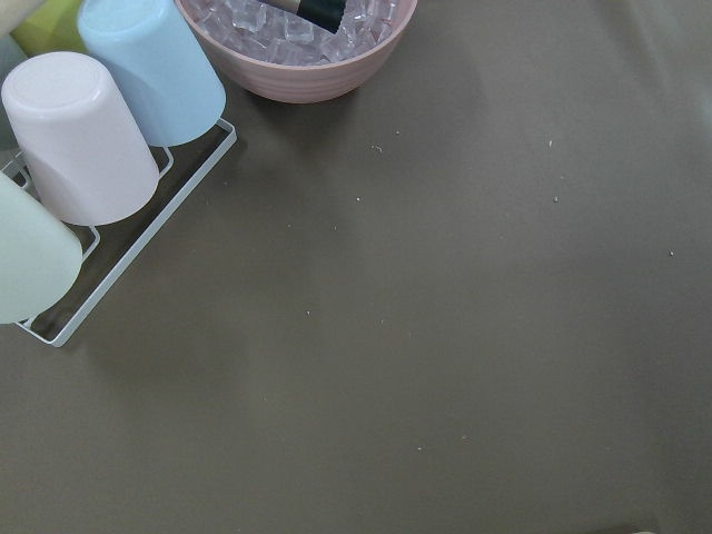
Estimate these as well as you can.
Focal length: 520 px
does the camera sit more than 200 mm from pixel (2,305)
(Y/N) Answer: Y.
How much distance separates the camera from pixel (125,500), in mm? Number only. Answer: 358
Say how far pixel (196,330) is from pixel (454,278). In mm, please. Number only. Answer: 214
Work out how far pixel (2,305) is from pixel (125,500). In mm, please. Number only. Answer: 159
